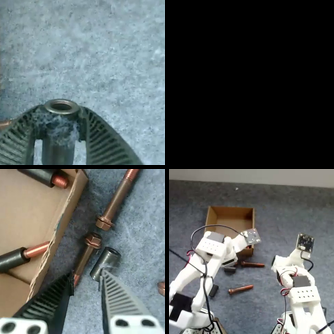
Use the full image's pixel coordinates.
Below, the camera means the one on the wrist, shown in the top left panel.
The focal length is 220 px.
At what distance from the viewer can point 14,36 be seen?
209 millimetres

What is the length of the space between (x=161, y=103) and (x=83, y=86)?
0.062 m

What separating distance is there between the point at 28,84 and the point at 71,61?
4.5 cm

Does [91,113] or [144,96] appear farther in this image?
[144,96]

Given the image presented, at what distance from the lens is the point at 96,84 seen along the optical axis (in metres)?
0.184

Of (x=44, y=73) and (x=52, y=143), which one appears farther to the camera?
(x=44, y=73)

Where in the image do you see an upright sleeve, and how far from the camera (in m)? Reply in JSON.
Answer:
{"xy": [57, 152], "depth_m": 0.110}

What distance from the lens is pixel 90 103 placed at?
18.2 centimetres

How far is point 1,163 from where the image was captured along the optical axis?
8.3 cm

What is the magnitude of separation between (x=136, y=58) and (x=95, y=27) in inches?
1.78

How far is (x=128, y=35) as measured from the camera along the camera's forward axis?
0.610ft

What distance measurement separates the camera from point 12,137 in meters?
0.096

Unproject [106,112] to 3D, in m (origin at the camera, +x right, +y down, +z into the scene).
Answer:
(0.019, 0.024, 0.178)

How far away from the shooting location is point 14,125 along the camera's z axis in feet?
0.343

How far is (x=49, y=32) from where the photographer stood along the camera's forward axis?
202mm

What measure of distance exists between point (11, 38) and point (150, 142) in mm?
154

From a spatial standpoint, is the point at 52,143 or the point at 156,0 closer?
the point at 52,143

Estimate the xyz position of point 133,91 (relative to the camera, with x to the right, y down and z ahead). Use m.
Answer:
(0.041, 0.007, 0.177)
